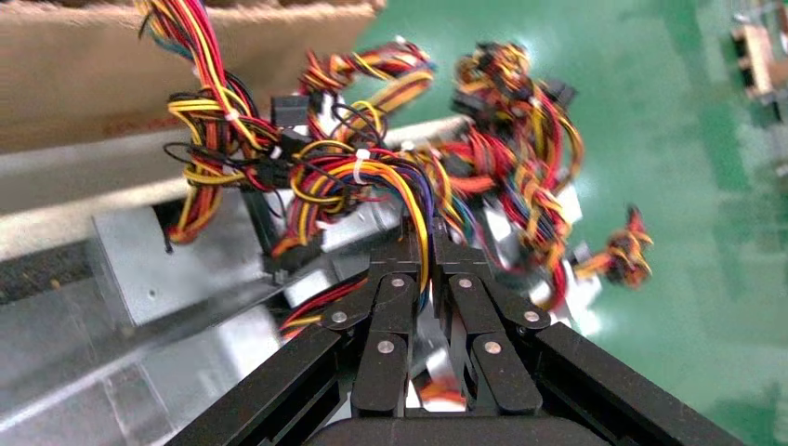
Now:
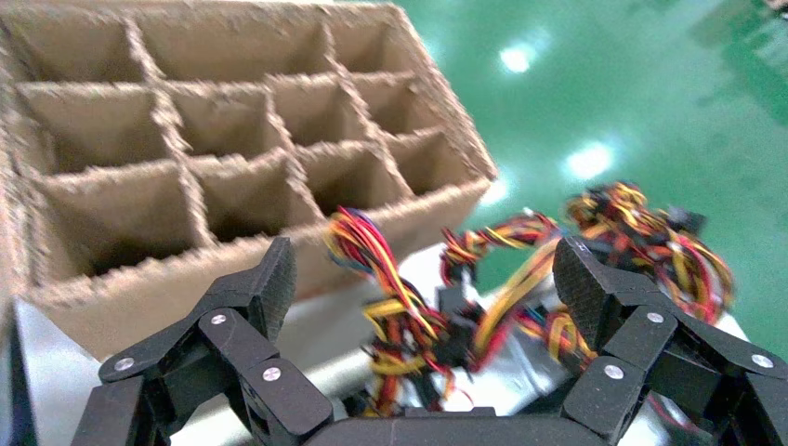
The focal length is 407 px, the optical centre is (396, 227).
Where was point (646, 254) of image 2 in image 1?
[510, 109]
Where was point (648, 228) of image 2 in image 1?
[518, 83]
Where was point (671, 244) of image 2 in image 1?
[532, 100]
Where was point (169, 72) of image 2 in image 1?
out of view
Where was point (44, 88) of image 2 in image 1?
out of view
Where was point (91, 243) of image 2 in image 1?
out of view
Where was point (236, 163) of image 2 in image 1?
out of view
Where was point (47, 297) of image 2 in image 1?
out of view
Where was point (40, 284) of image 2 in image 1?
out of view
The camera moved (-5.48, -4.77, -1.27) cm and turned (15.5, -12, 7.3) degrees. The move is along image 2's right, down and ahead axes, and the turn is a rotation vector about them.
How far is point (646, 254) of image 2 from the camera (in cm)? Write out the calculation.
In image 1: (510, 109)
Lens distortion: small
With the camera's turn undone = (510, 109) rotated by (-15.5, 12, -7.3) degrees = (591, 198)
Parallax in y = 198 - 254 = -56 px
Pixels from centre = 198 - 227 = -29 px
Depth = (focal length · move down - pixels from centre · move ahead) / parallax = (407 · (-4.77) - (-29) · (-1.27)) / (-56) = (-1941.39 - 36.83) / (-56) = -1978.22 / (-56) = 35.3 cm
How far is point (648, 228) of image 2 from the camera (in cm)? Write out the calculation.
In image 1: (518, 83)
Lens distortion: small
With the camera's turn undone = (518, 83) rotated by (-15.5, 12, -7.3) degrees = (594, 172)
Parallax in y = 172 - 228 = -56 px
Pixels from centre = 172 - 227 = -55 px
Depth = (focal length · move down - pixels from centre · move ahead) / parallax = (407 · (-4.77) - (-55) · (-1.27)) / (-56) = (-1941.39 - 69.85) / (-56) = -2011.24 / (-56) = 35.9 cm
